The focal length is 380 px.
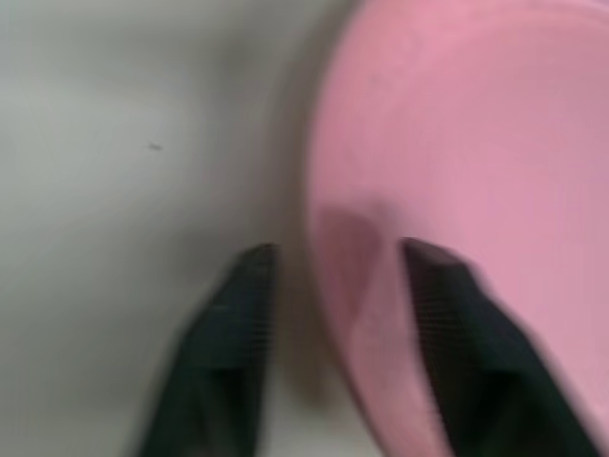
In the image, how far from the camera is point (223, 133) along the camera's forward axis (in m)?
0.11

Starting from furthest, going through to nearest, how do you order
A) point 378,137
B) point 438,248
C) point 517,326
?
point 378,137 → point 438,248 → point 517,326

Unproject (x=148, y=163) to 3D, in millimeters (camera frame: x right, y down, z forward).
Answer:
(-44, -19, 108)

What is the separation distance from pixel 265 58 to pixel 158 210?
0.193 feet

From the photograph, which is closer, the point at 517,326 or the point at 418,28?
the point at 517,326

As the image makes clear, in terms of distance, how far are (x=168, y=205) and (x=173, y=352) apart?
5.3 cm

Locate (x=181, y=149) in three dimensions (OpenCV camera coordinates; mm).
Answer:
(-35, -23, 111)

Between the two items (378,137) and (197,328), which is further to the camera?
(378,137)

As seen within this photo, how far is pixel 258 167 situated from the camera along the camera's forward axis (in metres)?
0.11

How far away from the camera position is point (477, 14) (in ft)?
0.43

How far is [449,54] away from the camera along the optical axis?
126mm

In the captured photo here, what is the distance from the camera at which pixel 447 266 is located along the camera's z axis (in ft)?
0.26

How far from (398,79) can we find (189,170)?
70mm

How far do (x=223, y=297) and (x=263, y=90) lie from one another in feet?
0.23

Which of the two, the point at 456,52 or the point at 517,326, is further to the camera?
the point at 456,52

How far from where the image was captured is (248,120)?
115 mm

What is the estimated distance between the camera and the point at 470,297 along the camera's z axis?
0.235 ft

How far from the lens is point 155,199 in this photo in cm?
10.7

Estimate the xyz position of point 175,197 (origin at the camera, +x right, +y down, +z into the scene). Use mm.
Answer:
(-36, -9, 108)

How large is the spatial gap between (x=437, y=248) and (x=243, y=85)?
2.99 inches

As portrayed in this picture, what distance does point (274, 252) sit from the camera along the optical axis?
91mm

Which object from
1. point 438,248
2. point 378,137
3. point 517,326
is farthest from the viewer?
point 378,137
